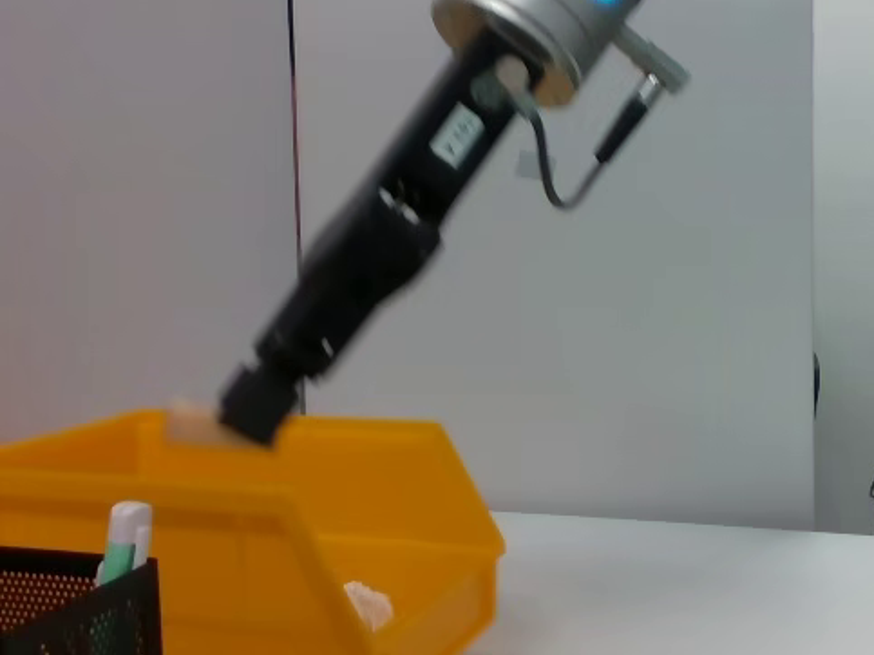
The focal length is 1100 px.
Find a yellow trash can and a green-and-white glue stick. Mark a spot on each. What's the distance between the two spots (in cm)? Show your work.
Yellow trash can: at (274, 552), depth ≈ 43.9 cm
Green-and-white glue stick: at (122, 541), depth ≈ 37.5 cm
Offset in the image plane ≈ 3.9 cm
Depth offset = 43.9 - 37.5 = 6.4 cm
Distance = sqrt(offset in the image plane^2 + depth offset^2) = sqrt(3.9^2 + 6.4^2) = 7.5 cm
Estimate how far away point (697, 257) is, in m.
0.811
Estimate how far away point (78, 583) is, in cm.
39.5
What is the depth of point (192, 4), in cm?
81.5
